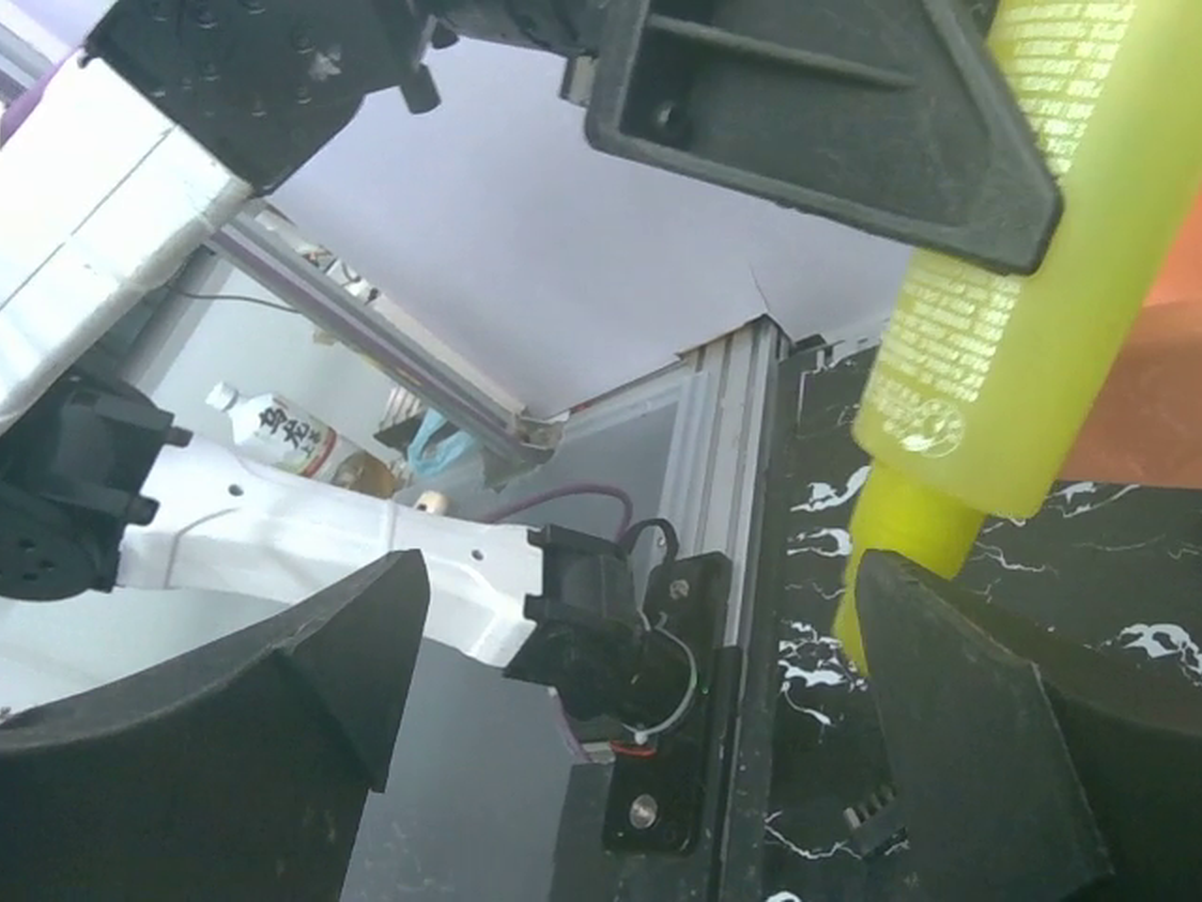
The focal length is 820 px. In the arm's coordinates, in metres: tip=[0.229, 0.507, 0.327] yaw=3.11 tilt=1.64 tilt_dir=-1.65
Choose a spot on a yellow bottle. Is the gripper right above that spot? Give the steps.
Yellow bottle: at (1127, 70)
Going straight down, the gripper lands: below the picture
Error right in the picture ≈ 0.102 m
Error up in the picture ≈ 0.027 m
Picture right, in the arm's axes = (cos(yaw), sin(yaw)) = (cos(3.11), sin(3.11)) = (-1.000, 0.032)
Picture up, in the arm's axes = (-sin(yaw), cos(yaw)) = (-0.032, -1.000)
Move = error right · picture right + error up · picture up = 0.102 · (-1.000, 0.032) + 0.027 · (-0.032, -1.000) = (-0.103, -0.024) m
Goal = tip + move = (0.229, 0.507) + (-0.103, -0.024) = (0.126, 0.483) m
Length of the move = √((-0.103)² + (-0.024)²) = 0.106 m
Lined up (within 0.02 m)? 0.106 ≥ 0.02, so no
